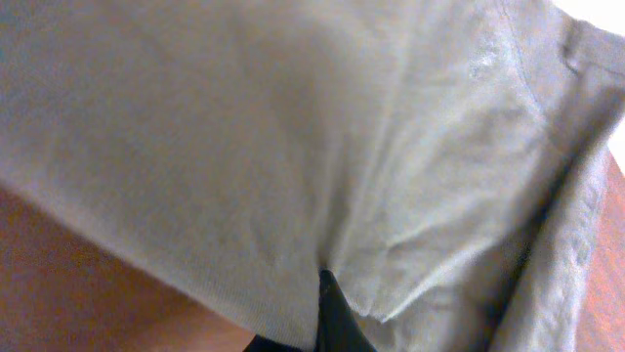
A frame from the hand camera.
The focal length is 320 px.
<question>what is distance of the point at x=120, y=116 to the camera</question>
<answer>About 0.114 m.</answer>
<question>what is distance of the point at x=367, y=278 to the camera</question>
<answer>About 0.158 m.</answer>
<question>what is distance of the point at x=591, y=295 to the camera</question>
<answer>About 0.222 m.</answer>
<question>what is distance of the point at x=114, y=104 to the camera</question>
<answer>About 0.113 m.</answer>
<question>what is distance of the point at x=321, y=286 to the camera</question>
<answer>About 0.082 m.</answer>
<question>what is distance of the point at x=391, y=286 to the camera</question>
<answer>About 0.161 m.</answer>
